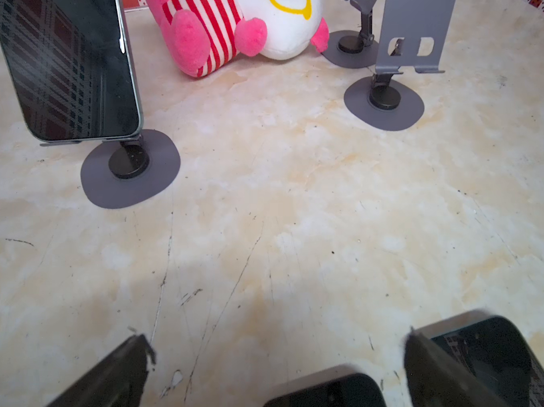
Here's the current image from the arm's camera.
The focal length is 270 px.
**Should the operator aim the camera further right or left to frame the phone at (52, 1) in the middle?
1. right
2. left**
2.

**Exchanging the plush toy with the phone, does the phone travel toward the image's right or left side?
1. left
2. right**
2.

